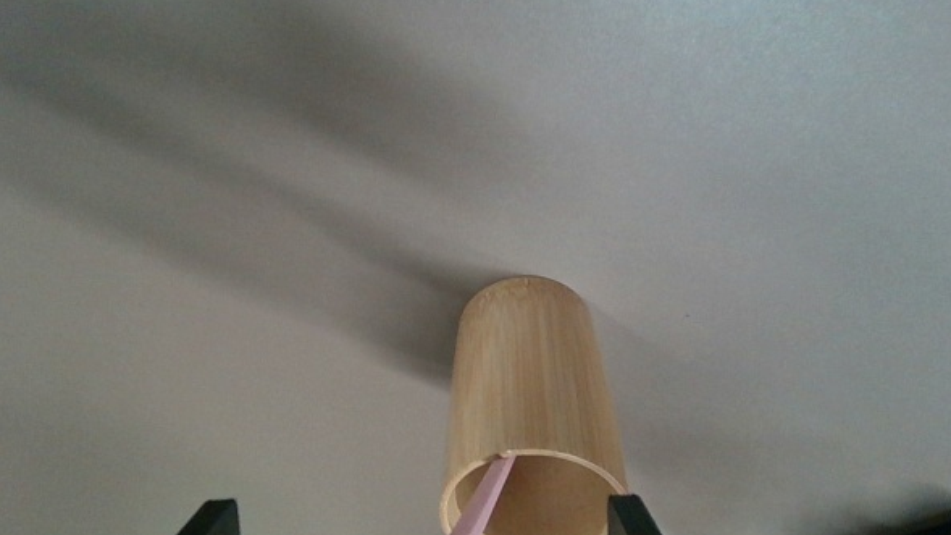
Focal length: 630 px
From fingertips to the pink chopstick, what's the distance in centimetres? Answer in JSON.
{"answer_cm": 3.2}
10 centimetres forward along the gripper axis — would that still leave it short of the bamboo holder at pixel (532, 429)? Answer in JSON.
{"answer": false}
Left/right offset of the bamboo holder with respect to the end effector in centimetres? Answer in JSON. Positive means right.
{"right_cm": 3.7}
